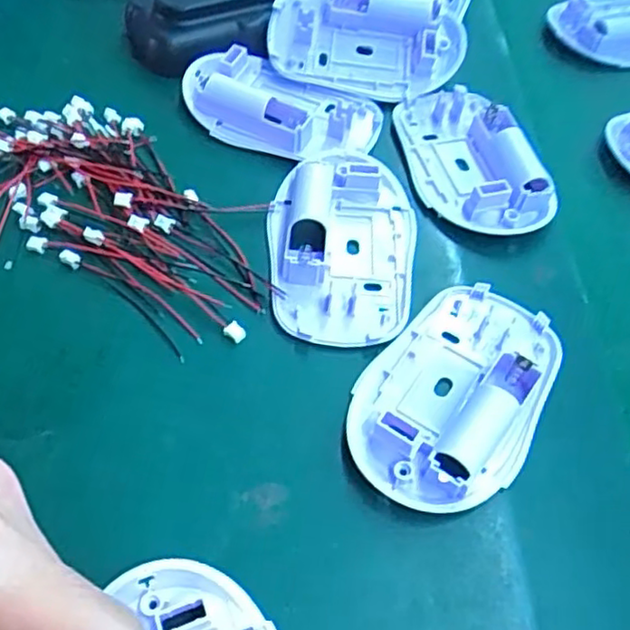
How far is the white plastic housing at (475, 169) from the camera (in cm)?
30.8
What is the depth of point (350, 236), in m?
0.27
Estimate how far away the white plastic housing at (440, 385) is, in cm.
24.4
